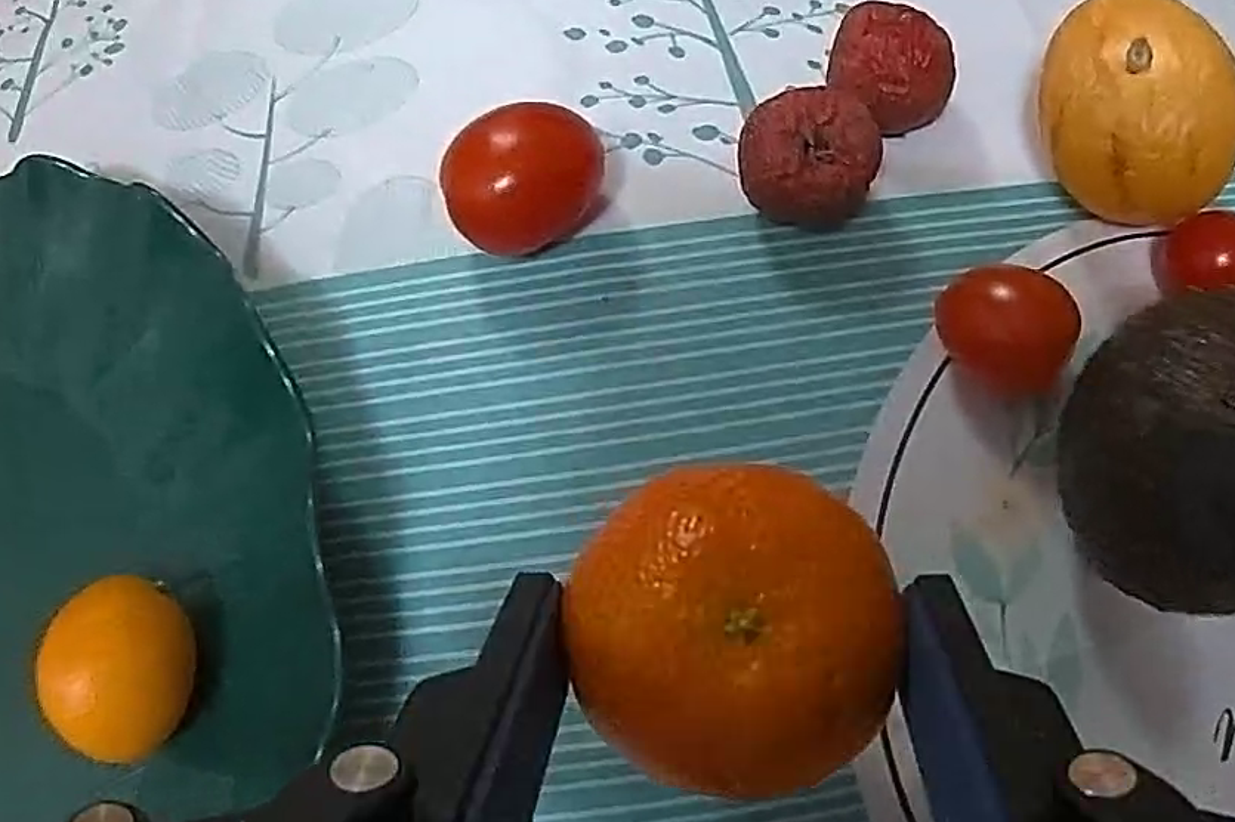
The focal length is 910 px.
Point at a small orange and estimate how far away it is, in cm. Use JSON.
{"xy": [728, 612], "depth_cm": 10.3}
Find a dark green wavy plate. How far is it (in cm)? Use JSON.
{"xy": [120, 419], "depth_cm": 17.2}
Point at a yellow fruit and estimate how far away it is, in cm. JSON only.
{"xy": [1139, 92], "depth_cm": 17.3}
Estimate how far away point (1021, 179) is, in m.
0.215
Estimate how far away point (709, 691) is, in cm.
10.1
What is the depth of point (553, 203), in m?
0.185
